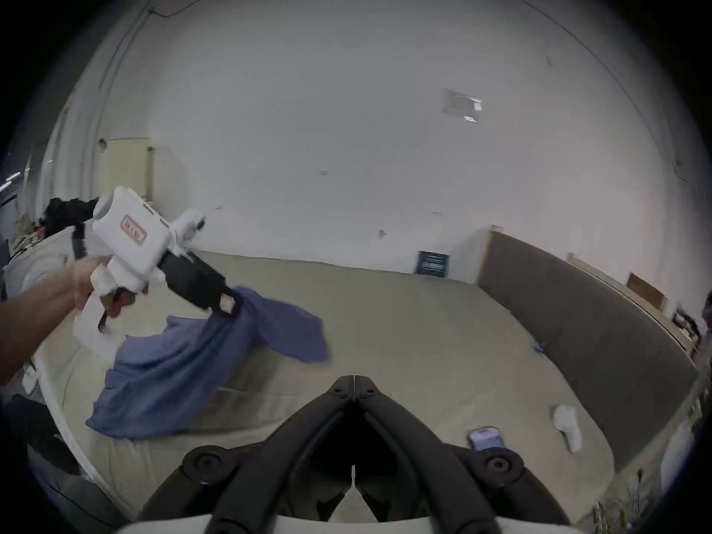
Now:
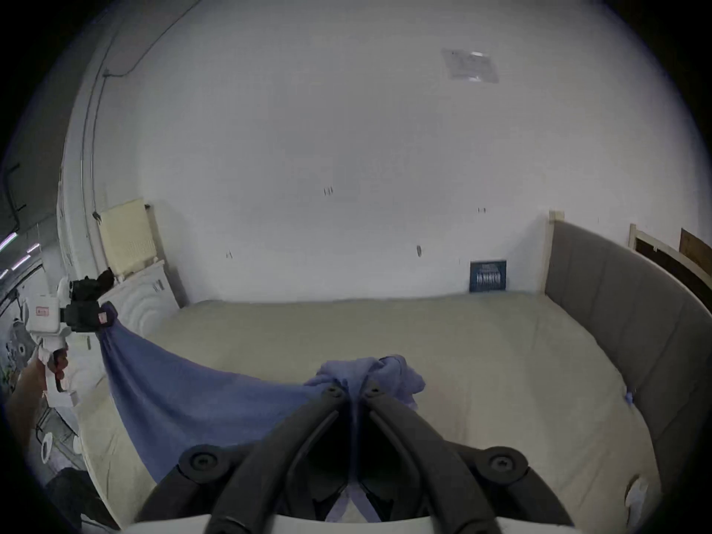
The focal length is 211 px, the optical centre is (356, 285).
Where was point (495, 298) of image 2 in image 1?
[437, 283]
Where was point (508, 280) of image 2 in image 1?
[448, 270]
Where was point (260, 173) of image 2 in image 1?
[269, 145]
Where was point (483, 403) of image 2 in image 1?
[417, 330]
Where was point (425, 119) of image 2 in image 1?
[409, 137]
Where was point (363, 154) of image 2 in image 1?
[356, 151]
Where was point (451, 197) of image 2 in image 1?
[414, 198]
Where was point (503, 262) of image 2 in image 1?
[447, 256]
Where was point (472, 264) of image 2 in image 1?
[421, 253]
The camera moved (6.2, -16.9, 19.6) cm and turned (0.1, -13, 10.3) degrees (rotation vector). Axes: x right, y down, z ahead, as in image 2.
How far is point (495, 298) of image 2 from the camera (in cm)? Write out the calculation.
Match in image 1: (437, 283)
Lens distortion: too large to triangulate
Depth ~ 73.3 cm
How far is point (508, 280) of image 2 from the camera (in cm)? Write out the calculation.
Match in image 1: (448, 270)
Lens distortion: too large to triangulate
Depth ~ 80.0 cm
